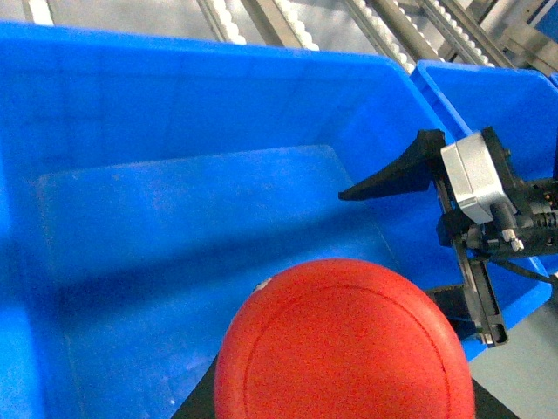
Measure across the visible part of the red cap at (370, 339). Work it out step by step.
True span ≈ 5.0 cm
Edge pixels: (224, 339), (458, 339)
Span in the image = 458 - 224 = 234 px
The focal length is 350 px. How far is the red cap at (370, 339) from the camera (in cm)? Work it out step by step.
Depth = focal length × true span / span in the image = 350 × 5.0 / 234 = 7.5 cm
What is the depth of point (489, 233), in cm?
21.9
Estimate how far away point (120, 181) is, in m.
0.385
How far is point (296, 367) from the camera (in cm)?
7.1
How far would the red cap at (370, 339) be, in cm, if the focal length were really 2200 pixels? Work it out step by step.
Depth = focal length × true span / span in the image = 2200 × 5.0 / 234 = 47.0 cm
